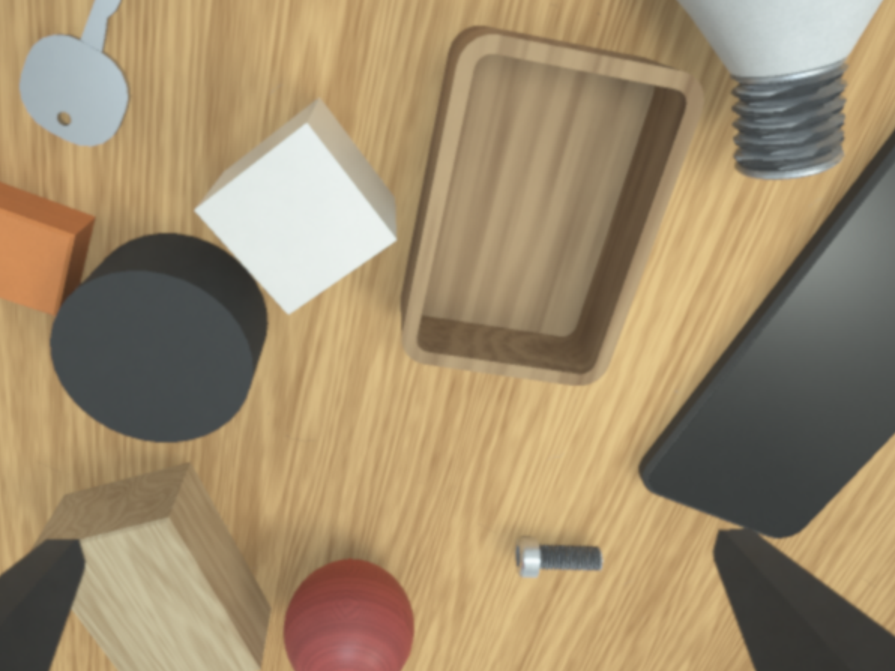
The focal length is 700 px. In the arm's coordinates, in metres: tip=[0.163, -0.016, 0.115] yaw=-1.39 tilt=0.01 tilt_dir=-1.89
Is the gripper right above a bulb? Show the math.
Bulb: pixel (784, 59)
Where the gripper would land: (392, 226)
Gap right in the picture ≈ 0.090 m
Gap up in the picture ≈ 0.053 m
Picture right, in the arm's axes = (cos(yaw), sin(yaw)) = (cos(-1.39), sin(-1.39)) = (0.180, -0.984)
Picture up, in the arm's axes = (-sin(yaw), cos(yaw)) = (0.984, 0.180)
Move = gap right × picture right + gap up × picture up = 0.090 × (0.180, -0.984) + 0.053 × (0.984, 0.180) = (0.068, -0.079) m
Goal = tip + move = (0.163, -0.016) + (0.068, -0.079) = (0.231, -0.095) m
Length of the move = √(0.068² + (-0.079)²) = 0.104 m
Lined up (within 0.02 m)? 0.104 ≥ 0.02, so no
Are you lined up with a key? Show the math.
Key: pixel (80, 77)
Where the gripper would land: (392, 226)
Gap right in the picture ≈ -0.084 m
Gap up in the picture ≈ 0.045 m
Picture right, in the arm's axes = (cos(yaw), sin(yaw)) = (cos(-1.39), sin(-1.39)) = (0.180, -0.984)
Picture up, in the arm's axes = (-sin(yaw), cos(yaw)) = (0.984, 0.180)
Move = gap right × picture right + gap up × picture up = -0.084 × (0.180, -0.984) + 0.045 × (0.984, 0.180) = (0.029, 0.091) m
Goal = tip + move = (0.163, -0.016) + (0.029, 0.091) = (0.192, 0.075) m
Length of the move = √(0.029² + 0.091²) = 0.096 m
Lined up (within 0.02 m)? 0.096 ≥ 0.02, so no
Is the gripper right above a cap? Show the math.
Cap: pixel (161, 338)
Where the gripper would land: (392, 226)
Gap right in the picture ≈ -0.066 m
Gap up in the picture ≈ -0.021 m
Picture right, in the arm's axes = (cos(yaw), sin(yaw)) = (cos(-1.39), sin(-1.39)) = (0.180, -0.984)
Picture up, in the arm's axes = (-sin(yaw), cos(yaw)) = (0.984, 0.180)
Move = gap right × picture right + gap up × picture up = -0.066 × (0.180, -0.984) + (-0.021) × (0.984, 0.180) = (-0.033, 0.061) m
Goal = tip + move = (0.163, -0.016) + (-0.033, 0.061) = (0.130, 0.045) m
Length of the move = √((-0.033)² + 0.061²) = 0.069 m
Lined up (within 0.02 m)? 0.069 ≥ 0.02, so no
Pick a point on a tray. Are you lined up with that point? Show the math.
Tray: pixel (541, 203)
Where the gripper would land: (392, 226)
Gap right in the picture ≈ 0.045 m
Gap up in the picture ≈ 0.008 m
Picture right, in the arm's axes = (cos(yaw), sin(yaw)) = (cos(-1.39), sin(-1.39)) = (0.180, -0.984)
Picture up, in the arm's axes = (-sin(yaw), cos(yaw)) = (0.984, 0.180)
Move = gap right × picture right + gap up × picture up = 0.045 × (0.180, -0.984) + 0.008 × (0.984, 0.180) = (0.016, -0.043) m
Goal = tip + move = (0.163, -0.016) + (0.016, -0.043) = (0.179, -0.059) m
Length of the move = √(0.016² + (-0.043)²) = 0.046 m
Lined up (within 0.02 m)? 0.046 ≥ 0.02, so no
